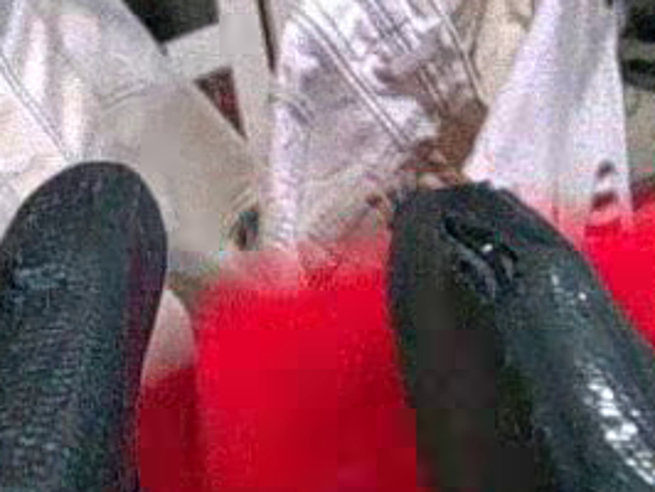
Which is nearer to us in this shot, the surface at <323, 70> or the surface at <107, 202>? the surface at <107, 202>
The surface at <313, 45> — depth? 0.593 m
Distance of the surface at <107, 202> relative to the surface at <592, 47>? 0.615 m
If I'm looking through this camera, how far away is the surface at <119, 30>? 0.798 m
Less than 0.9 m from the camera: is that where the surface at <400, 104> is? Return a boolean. true
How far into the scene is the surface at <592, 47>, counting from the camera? 0.658 m
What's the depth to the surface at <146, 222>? 0.092 m
